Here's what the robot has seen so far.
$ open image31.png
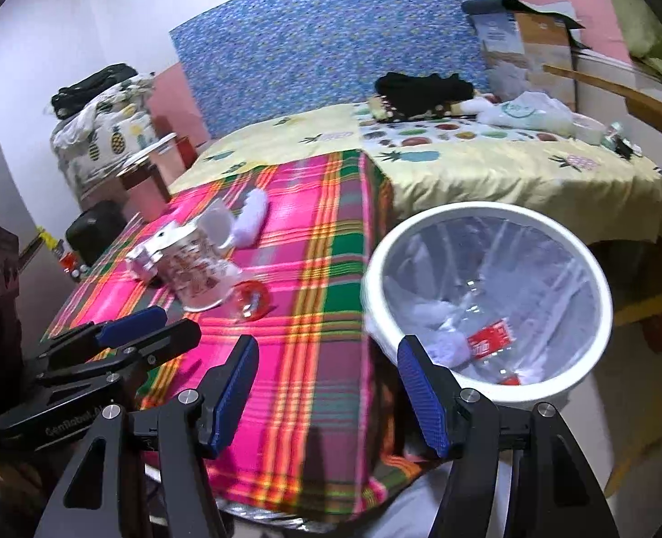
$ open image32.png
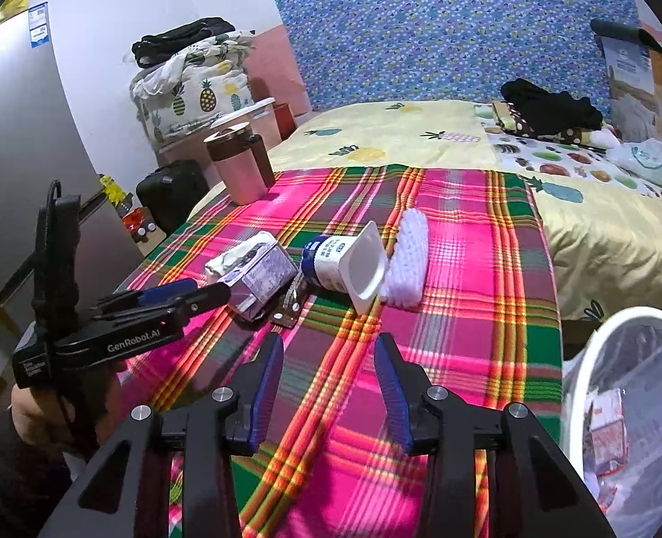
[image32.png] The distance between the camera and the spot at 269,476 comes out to 14.7 centimeters.
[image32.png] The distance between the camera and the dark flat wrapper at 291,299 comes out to 25.6 centimeters.
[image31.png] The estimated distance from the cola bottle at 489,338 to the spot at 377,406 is 17.4 centimeters.
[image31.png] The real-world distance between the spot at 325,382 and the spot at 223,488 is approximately 10.7 centimeters.
